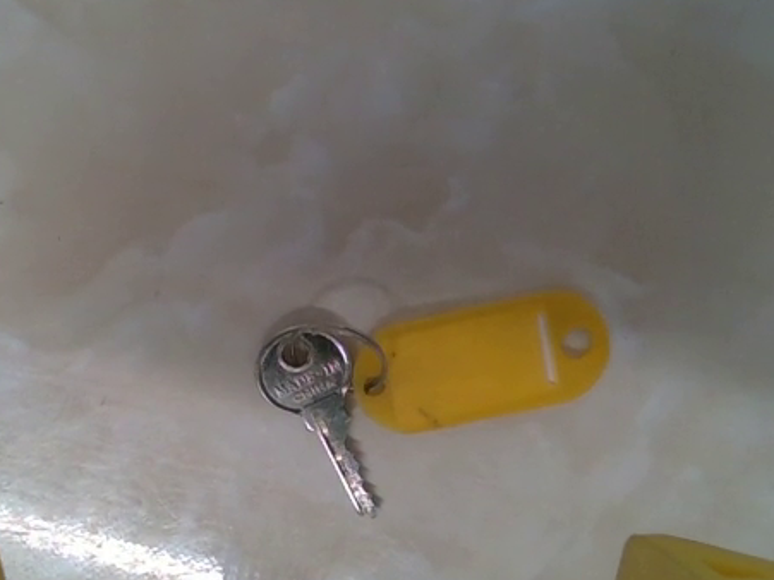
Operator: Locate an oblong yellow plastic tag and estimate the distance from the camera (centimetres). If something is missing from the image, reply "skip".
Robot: <488, 359>, 12.7 centimeters
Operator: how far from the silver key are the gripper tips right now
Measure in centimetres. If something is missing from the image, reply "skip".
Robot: roughly 4.3 centimeters
